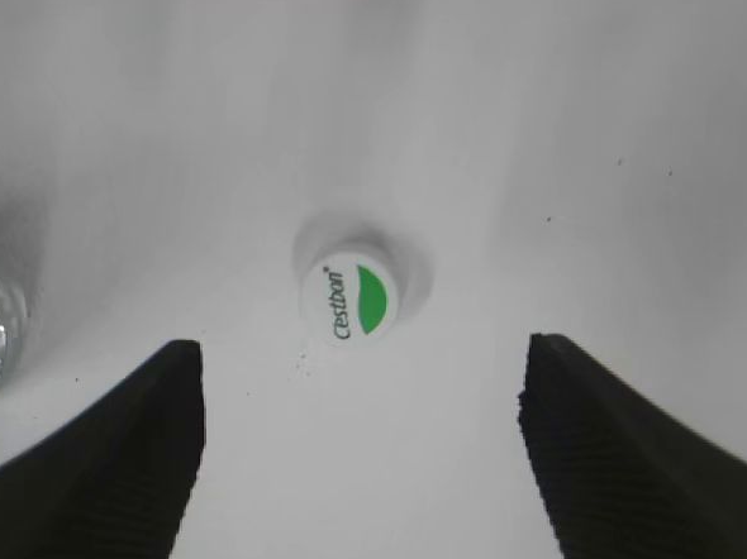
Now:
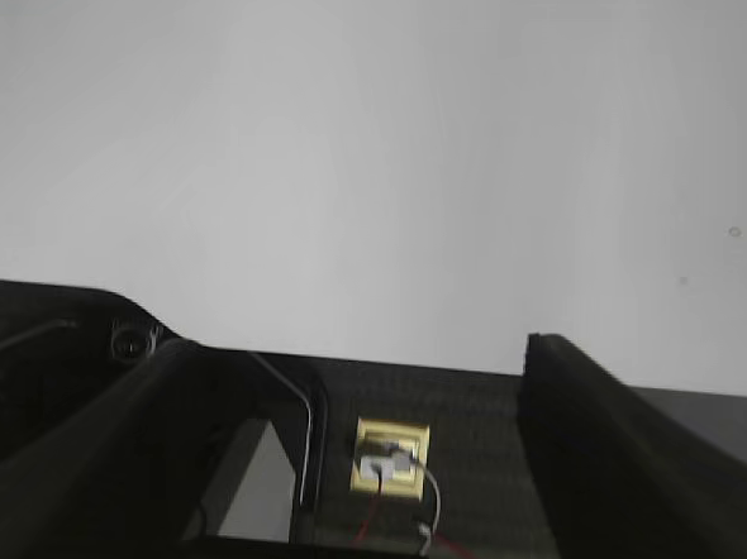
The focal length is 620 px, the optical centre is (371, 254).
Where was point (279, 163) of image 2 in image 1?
out of view
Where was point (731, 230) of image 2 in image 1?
out of view
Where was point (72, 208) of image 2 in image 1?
out of view
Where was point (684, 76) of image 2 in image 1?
out of view
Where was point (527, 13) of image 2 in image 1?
out of view
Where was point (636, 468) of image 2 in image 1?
on the gripper
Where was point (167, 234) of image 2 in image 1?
out of view
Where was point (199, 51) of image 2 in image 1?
[212, 546]
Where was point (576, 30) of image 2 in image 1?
out of view
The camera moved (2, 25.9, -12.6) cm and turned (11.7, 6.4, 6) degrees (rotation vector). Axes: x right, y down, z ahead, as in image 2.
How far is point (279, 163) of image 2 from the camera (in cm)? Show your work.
Same point in image 1: out of view, so can't triangulate
Depth by eye ≈ 32.3 cm
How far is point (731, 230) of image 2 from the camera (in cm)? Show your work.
Same point in image 1: out of view, so can't triangulate
Depth by eye ≈ 32.3 cm
